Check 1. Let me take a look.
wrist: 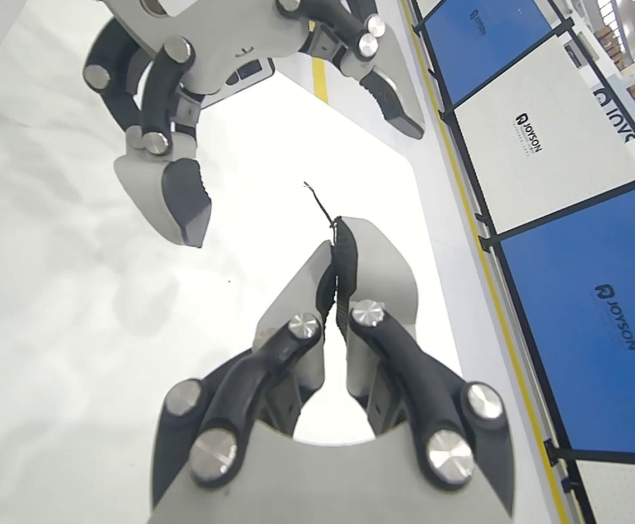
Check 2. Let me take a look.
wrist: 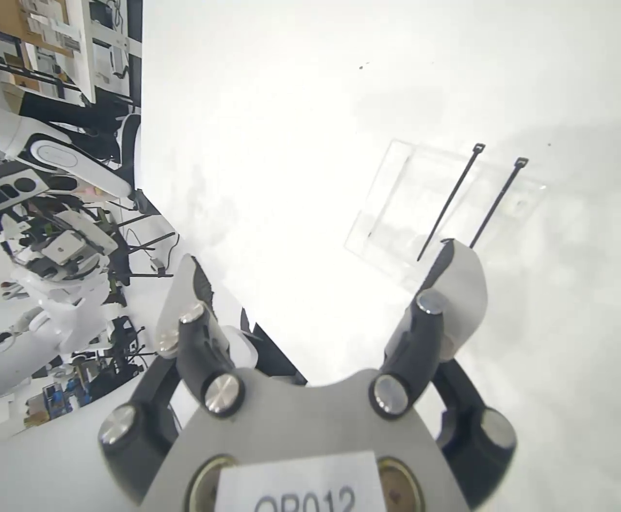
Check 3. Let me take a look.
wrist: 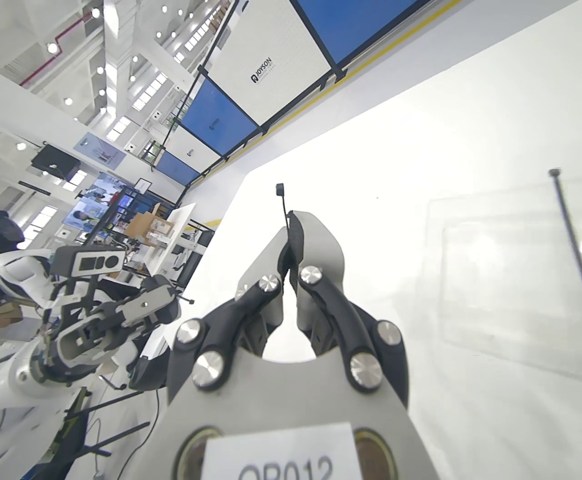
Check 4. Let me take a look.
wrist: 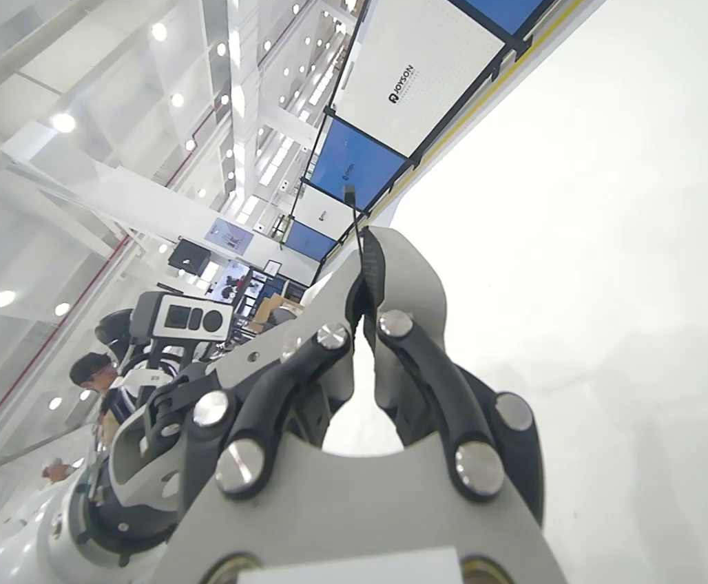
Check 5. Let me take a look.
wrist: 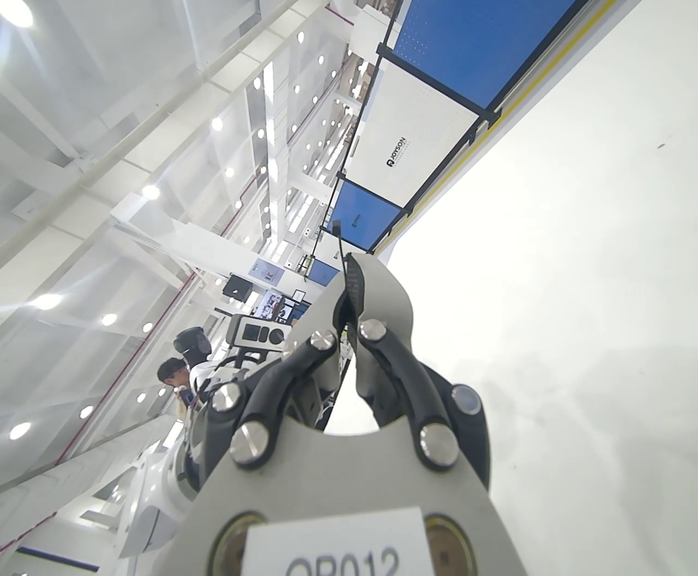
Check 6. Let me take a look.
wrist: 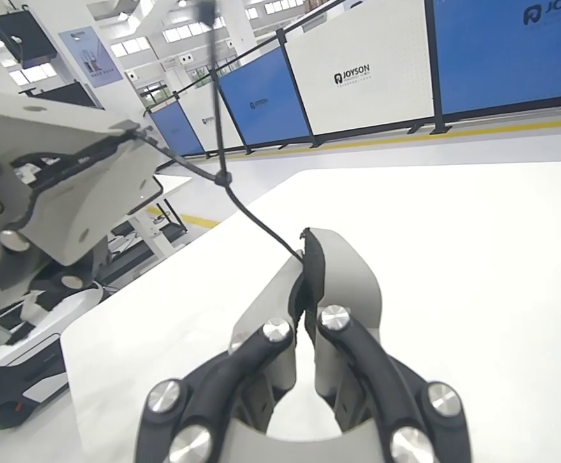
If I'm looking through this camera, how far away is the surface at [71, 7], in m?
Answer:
4.611
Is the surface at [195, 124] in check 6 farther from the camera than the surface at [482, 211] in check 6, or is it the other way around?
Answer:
surface at [195, 124] in check 6
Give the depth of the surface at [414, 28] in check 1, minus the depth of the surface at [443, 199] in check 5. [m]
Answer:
2.678
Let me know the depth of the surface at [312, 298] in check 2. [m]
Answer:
0.276
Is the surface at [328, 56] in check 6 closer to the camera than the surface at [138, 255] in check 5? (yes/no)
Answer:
Yes
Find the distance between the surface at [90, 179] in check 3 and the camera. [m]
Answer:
4.468
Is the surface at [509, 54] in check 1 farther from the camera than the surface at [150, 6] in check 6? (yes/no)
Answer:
No
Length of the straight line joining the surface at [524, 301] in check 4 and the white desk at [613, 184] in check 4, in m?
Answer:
0.098
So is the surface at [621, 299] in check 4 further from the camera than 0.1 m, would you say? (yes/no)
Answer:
Yes
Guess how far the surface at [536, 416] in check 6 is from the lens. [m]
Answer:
0.147
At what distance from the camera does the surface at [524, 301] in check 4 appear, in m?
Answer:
0.230
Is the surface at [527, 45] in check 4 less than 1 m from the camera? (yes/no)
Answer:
No
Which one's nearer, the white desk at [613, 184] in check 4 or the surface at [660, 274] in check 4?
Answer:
surface at [660, 274] in check 4
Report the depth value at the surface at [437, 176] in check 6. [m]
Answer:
0.435
